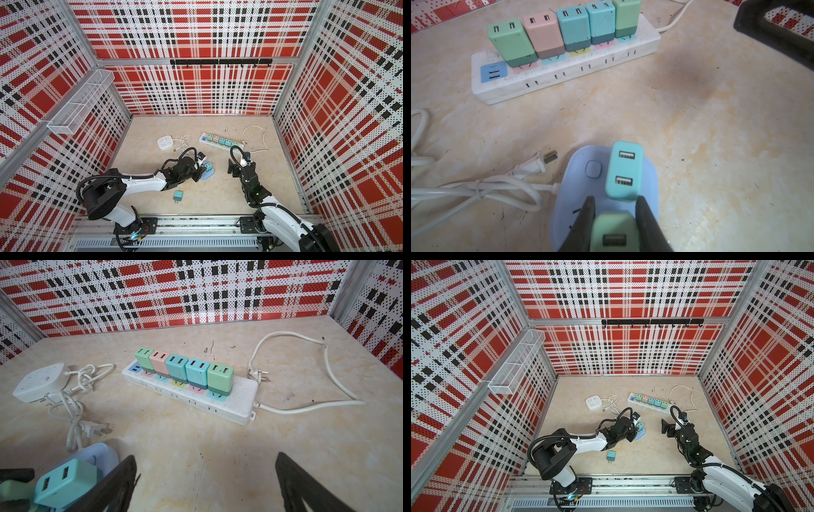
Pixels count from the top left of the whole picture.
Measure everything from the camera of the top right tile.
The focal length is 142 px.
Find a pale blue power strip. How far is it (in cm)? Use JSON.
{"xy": [576, 187], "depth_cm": 14.1}
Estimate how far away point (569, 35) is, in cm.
20.1
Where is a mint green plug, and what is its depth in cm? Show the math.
Position in the image: (614, 231)
Endpoints: (591, 231), (638, 231)
Size in pixels = 638 - 591 = 47 px
Physical size: about 2.2 cm
Distance from the camera = focal length * physical size / size in pixels = 142 * 2.2 / 47 = 6.6 cm
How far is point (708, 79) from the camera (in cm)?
25.0
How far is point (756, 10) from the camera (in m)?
0.090
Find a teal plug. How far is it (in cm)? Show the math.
Position in the image: (623, 170)
Endpoints: (608, 169), (641, 174)
Size in pixels = sqrt((641 - 608)^2 + (174 - 169)^2) = 33 px
Physical size: about 2.5 cm
Distance from the camera = focal length * physical size / size in pixels = 142 * 2.5 / 33 = 10.8 cm
